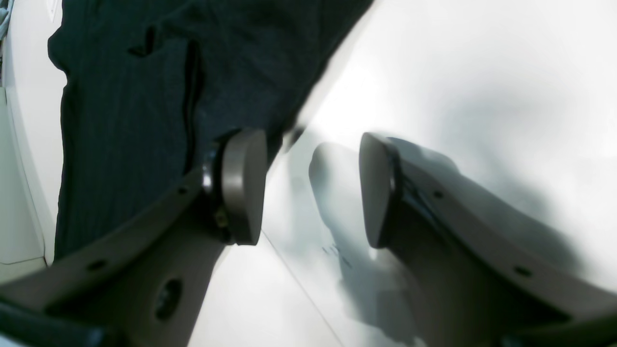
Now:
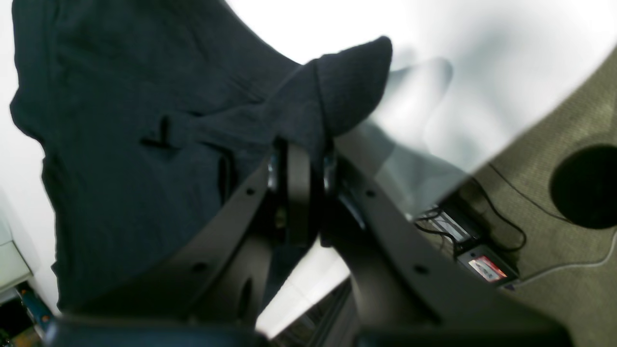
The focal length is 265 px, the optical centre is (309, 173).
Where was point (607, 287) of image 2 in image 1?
out of view
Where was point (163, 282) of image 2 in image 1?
on the gripper
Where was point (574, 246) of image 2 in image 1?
out of view
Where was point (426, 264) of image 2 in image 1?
on the gripper
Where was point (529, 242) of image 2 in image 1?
out of view
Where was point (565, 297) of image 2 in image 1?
out of view
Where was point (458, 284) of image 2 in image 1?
on the gripper
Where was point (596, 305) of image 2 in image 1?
out of view
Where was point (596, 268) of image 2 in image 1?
out of view
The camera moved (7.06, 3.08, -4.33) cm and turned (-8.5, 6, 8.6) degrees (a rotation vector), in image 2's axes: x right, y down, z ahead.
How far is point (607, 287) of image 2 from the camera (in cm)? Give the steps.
In image 1: out of view, so can't triangulate
Estimated depth ≈ 68.2 cm
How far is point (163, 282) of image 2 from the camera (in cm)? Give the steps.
In image 1: it moves with the camera, so can't triangulate
Estimated depth ≈ 5.2 cm
